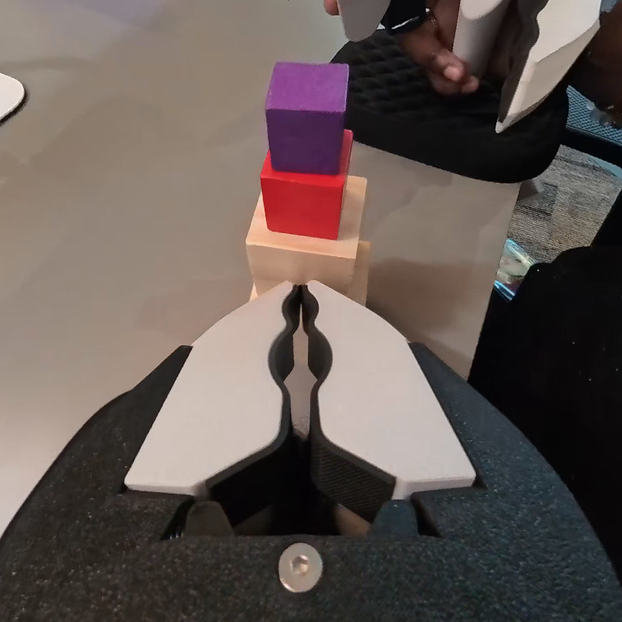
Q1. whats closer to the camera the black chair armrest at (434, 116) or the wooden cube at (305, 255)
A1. That's the wooden cube.

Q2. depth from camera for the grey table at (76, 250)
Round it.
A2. I'd say 9 inches.

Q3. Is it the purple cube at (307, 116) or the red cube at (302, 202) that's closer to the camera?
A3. the purple cube

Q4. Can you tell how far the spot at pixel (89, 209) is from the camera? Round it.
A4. 10 inches.

